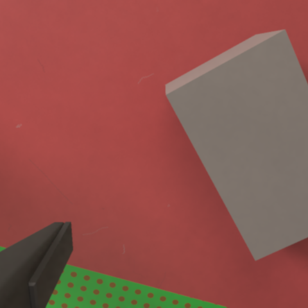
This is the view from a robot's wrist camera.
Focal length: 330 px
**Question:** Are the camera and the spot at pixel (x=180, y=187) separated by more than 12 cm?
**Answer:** yes

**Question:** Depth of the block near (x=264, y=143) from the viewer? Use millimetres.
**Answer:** approx. 146 mm

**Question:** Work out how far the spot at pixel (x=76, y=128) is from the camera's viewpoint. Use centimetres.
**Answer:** approx. 19.3 cm

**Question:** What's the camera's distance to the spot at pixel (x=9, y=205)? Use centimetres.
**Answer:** approx. 20.9 cm

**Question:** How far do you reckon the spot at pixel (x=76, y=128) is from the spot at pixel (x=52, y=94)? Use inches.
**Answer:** approx. 0.9 in

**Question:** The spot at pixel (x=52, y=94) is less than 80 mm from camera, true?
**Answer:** no

